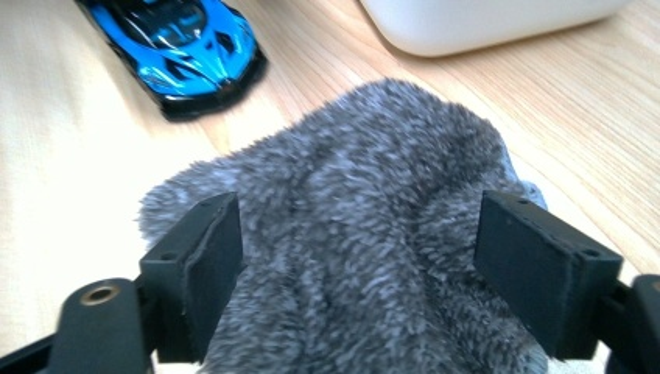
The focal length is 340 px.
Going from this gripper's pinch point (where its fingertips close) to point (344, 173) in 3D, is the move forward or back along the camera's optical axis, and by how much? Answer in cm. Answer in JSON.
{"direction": "forward", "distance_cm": 2.6}

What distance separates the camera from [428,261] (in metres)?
0.116

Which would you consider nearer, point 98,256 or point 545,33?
point 98,256

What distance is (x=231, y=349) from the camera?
0.120m

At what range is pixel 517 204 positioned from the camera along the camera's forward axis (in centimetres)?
8.3

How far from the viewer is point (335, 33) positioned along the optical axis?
218 mm

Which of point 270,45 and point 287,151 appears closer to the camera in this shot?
point 287,151

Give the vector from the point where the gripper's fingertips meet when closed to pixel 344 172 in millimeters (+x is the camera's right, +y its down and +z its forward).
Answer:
(-3, -12, 26)

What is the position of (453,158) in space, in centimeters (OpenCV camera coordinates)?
(5.1, -1.2, 13.8)

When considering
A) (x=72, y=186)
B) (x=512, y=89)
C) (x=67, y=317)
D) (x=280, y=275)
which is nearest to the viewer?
(x=67, y=317)

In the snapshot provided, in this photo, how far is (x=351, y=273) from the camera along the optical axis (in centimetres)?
12.3

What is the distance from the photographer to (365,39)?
21.5 centimetres

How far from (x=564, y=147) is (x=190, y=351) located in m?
0.189

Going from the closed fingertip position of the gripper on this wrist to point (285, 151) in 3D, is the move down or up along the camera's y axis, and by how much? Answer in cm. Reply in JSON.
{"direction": "up", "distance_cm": 2.1}

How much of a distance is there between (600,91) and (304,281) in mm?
196

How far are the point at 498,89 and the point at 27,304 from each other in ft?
0.820

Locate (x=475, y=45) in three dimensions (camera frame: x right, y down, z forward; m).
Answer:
(0.083, -0.080, 0.191)

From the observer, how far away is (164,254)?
0.214ft

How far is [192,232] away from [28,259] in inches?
5.08

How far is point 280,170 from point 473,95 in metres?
0.121

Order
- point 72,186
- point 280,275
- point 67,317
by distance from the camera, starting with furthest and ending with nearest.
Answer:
point 72,186, point 280,275, point 67,317

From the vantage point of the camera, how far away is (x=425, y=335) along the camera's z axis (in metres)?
0.111

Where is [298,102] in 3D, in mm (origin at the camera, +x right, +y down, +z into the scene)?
(-18, -47, 190)

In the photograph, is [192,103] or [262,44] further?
[262,44]

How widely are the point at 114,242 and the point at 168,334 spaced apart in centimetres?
10.8

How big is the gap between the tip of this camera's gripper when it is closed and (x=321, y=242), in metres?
0.027

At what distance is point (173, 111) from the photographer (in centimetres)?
17.9
